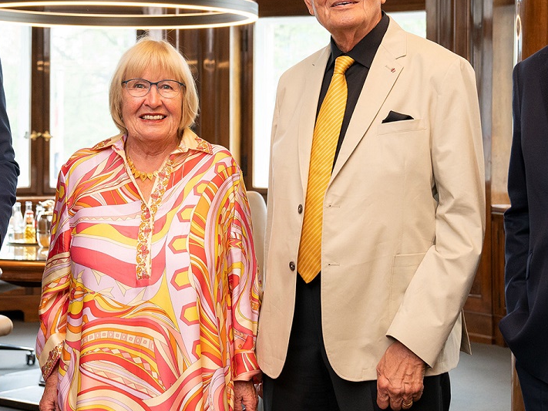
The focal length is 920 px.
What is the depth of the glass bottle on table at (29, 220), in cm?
584.0
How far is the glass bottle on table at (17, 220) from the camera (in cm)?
596.7
